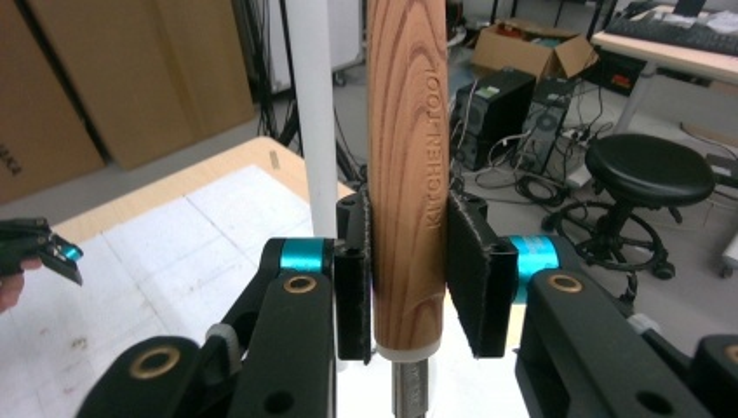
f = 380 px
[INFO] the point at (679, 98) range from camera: 2.18 m
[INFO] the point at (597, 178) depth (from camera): 1.06 m
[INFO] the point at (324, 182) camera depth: 0.22 m
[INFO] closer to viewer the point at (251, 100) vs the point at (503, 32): the point at (251, 100)
